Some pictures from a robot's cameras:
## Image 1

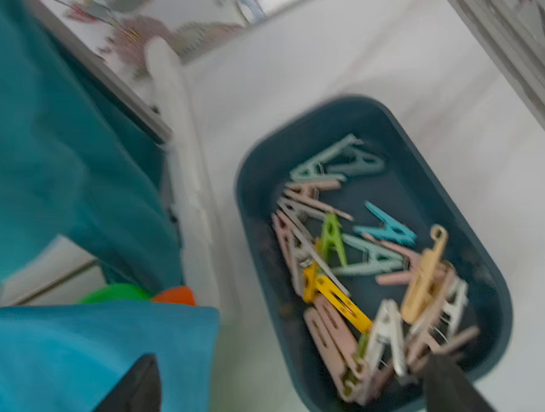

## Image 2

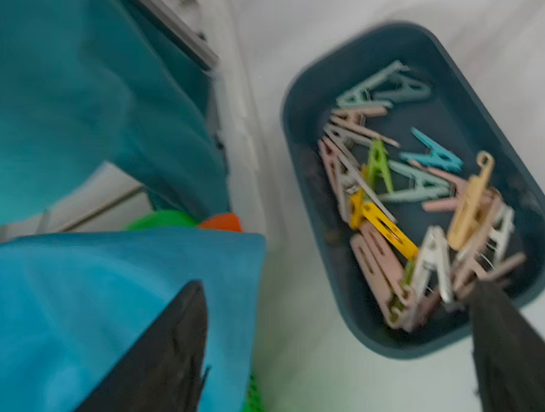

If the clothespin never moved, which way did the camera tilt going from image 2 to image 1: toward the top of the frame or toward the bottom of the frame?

toward the top of the frame

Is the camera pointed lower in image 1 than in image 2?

no

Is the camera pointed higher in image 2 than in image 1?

no

